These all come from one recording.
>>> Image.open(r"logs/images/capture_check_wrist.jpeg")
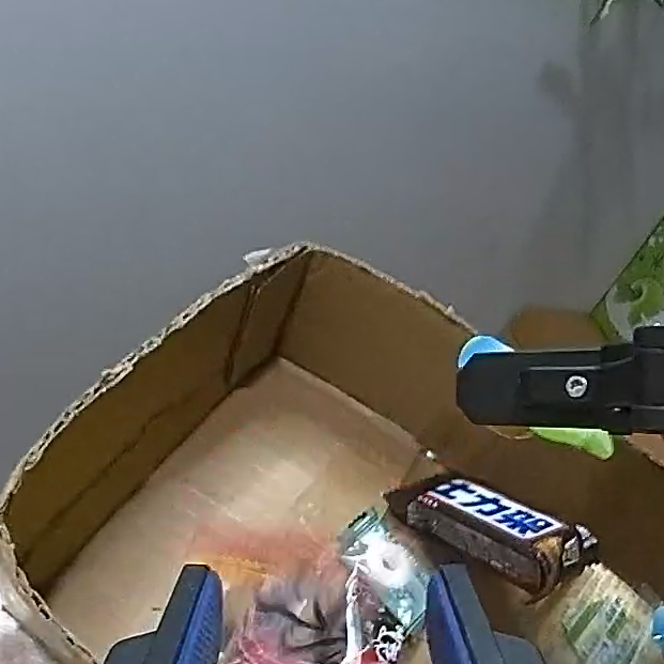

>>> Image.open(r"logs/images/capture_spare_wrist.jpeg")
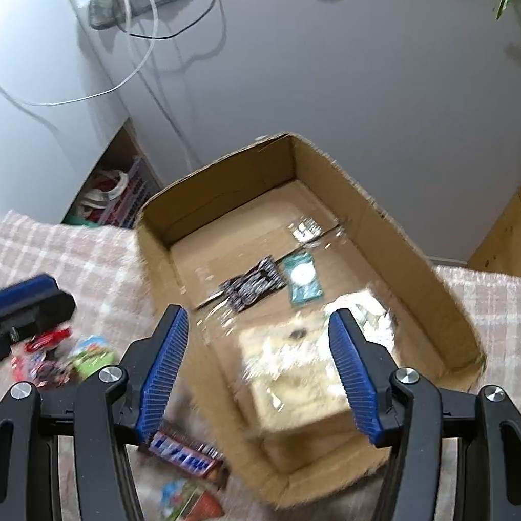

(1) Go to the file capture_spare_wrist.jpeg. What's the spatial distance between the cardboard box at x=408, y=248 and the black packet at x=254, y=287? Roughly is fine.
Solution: Around 13 centimetres, point to point.
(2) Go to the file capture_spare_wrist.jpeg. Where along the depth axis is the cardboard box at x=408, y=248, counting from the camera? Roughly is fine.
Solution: 20 centimetres or so.
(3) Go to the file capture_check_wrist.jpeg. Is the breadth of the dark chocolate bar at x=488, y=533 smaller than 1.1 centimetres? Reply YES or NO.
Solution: NO
